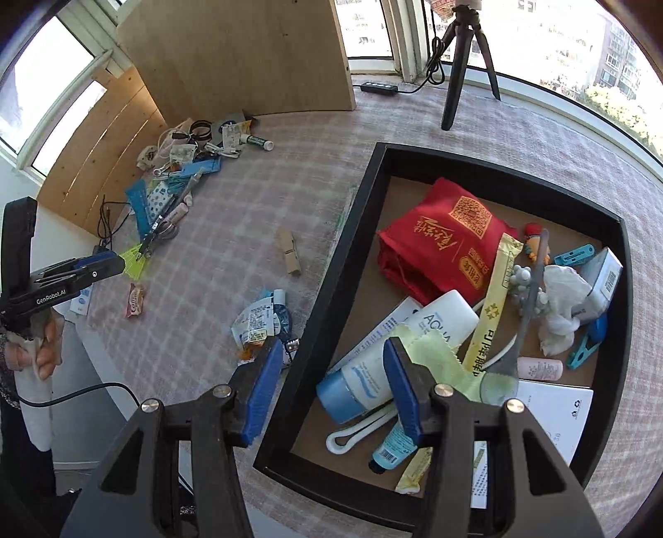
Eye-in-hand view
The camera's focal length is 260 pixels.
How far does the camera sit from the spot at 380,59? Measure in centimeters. ~35.0 centimeters
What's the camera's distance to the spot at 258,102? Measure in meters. ~0.382 meters
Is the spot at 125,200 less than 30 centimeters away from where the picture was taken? no
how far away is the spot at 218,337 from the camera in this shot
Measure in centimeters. ~27.8 centimeters
